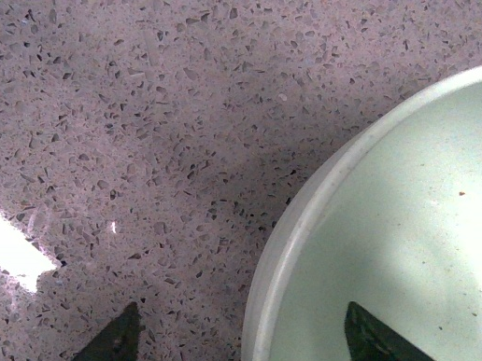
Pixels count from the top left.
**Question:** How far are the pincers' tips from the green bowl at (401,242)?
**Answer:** 7 cm

